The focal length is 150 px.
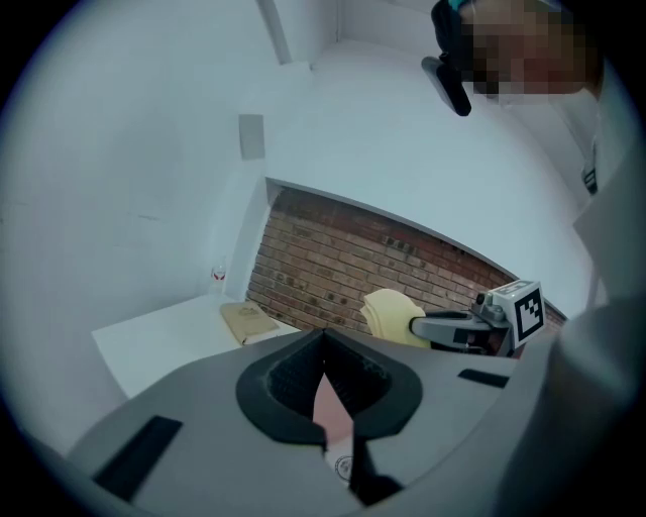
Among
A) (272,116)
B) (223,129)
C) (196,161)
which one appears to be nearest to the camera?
(196,161)

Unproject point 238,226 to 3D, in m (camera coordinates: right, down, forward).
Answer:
(-0.418, -0.147, 0.705)

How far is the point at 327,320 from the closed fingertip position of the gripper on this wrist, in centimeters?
83.7

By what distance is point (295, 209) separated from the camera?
88.8cm

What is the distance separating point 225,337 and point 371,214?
910 mm

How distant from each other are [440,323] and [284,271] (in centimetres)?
83.0

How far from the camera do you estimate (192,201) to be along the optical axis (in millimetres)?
511

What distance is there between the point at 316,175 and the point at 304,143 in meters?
0.205

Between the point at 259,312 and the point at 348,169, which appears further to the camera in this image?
the point at 348,169

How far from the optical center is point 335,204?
2.834 ft

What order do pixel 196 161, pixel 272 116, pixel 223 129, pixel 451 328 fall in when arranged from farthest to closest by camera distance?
pixel 272 116 → pixel 223 129 → pixel 196 161 → pixel 451 328

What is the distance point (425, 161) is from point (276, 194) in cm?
88.3

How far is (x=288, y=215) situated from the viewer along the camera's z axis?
892mm

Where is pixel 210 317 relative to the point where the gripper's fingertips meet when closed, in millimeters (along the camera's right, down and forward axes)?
(-452, 192, 395)

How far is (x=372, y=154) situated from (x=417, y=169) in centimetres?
24.8

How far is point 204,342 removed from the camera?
14.97 inches

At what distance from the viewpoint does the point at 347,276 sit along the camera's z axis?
0.863 meters

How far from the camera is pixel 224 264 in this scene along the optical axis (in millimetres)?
645

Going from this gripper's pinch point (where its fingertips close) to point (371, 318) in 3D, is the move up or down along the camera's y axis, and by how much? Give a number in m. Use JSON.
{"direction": "down", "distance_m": 0.039}

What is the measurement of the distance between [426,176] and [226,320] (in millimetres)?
1156

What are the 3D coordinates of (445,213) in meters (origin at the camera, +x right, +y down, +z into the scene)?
(0.647, -0.223, 0.659)

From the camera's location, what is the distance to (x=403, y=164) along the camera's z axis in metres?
0.669

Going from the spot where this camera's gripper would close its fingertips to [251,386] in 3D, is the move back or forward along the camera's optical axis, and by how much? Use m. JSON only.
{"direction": "back", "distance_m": 0.064}

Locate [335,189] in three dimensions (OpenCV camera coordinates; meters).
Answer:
(0.065, -0.325, 0.707)

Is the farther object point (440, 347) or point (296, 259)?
point (296, 259)

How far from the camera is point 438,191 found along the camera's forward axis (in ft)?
2.158

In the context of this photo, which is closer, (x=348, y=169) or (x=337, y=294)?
(x=348, y=169)
